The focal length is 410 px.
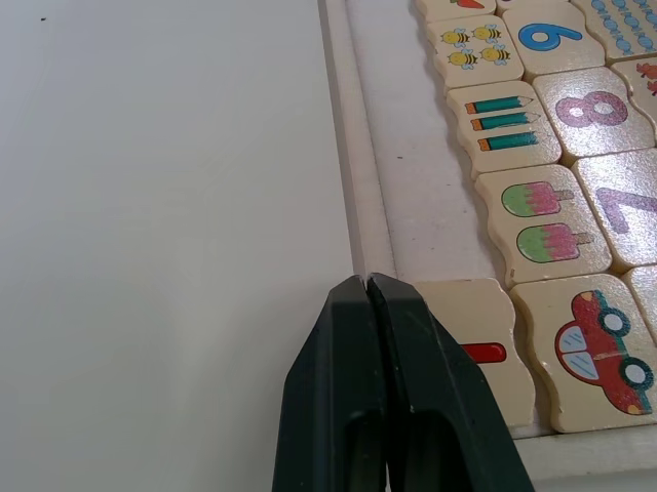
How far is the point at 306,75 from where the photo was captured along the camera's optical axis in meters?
0.159

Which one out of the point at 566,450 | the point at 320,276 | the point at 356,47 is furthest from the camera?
the point at 356,47

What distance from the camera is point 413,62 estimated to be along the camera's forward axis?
152 millimetres

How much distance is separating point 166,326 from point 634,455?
123 mm

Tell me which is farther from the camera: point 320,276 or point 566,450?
point 320,276

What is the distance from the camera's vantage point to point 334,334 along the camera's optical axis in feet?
0.228

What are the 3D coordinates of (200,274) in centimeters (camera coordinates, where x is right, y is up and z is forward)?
(-4.1, -1.0, 12.5)

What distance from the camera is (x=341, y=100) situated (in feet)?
0.492

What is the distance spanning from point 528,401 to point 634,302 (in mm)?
39

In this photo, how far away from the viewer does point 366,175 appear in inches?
5.12

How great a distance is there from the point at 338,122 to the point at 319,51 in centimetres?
4.0

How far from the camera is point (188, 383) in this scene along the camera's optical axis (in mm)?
111

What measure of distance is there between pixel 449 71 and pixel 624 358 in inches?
4.12

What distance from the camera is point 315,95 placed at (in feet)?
0.501

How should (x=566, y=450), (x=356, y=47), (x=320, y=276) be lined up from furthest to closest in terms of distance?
(x=356, y=47)
(x=320, y=276)
(x=566, y=450)

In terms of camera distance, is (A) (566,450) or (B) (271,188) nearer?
(A) (566,450)

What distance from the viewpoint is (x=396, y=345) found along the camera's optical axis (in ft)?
0.219

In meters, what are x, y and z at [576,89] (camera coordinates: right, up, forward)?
(0.082, 0.051, 0.132)

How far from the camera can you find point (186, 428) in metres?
0.106

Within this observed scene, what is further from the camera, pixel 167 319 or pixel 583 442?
pixel 167 319

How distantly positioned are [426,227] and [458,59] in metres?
0.069

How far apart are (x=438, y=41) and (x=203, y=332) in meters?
0.132

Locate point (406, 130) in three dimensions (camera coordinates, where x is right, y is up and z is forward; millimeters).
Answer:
(26, 39, 138)
